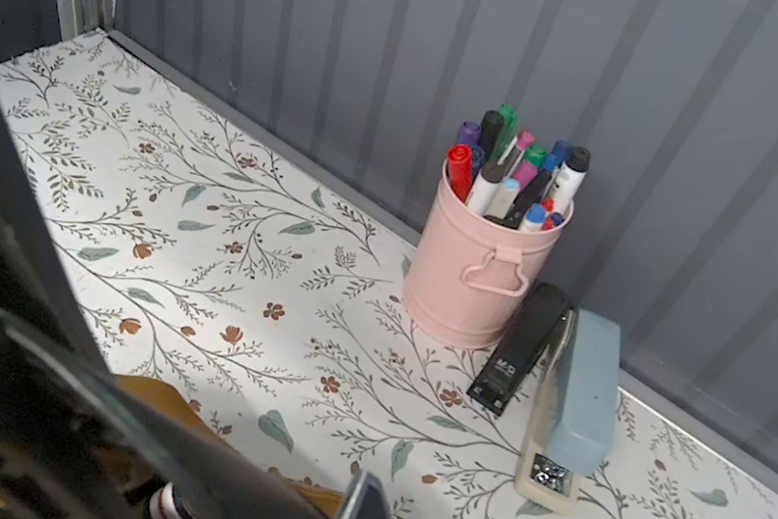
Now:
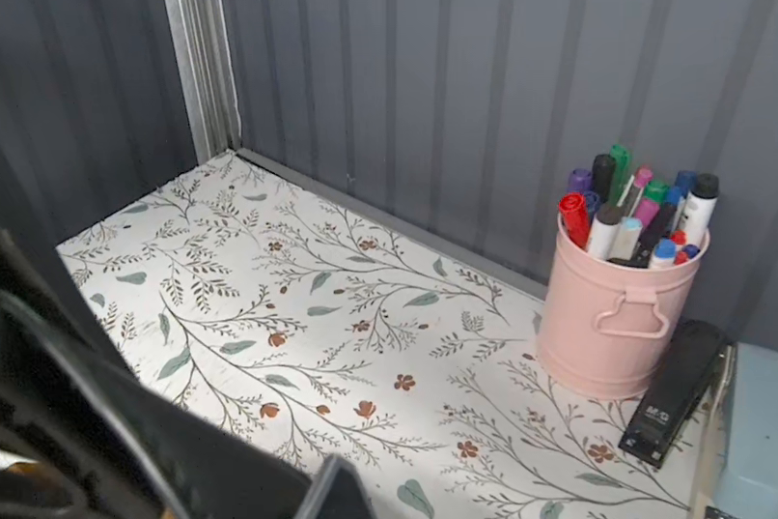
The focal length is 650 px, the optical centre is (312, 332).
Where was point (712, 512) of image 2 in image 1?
[540, 459]
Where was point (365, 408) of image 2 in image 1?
[232, 333]
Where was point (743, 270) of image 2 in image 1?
[592, 242]
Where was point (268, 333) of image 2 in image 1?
[134, 243]
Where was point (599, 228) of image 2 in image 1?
[482, 184]
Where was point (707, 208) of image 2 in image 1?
[576, 180]
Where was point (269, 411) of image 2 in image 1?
[130, 326]
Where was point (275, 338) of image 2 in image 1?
[141, 249]
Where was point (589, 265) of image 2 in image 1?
[466, 218]
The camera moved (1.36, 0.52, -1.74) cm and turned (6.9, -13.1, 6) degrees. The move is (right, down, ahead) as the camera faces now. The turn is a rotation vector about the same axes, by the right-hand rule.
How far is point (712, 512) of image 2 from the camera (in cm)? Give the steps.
In image 1: (540, 459)
Lens distortion: small, but non-square pixels can throw off triangulation
Depth by eye ≈ 40.4 cm
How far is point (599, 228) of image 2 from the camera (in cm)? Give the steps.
In image 1: (482, 184)
Lens distortion: small, but non-square pixels can throw off triangulation
Depth by eye ≈ 41.3 cm
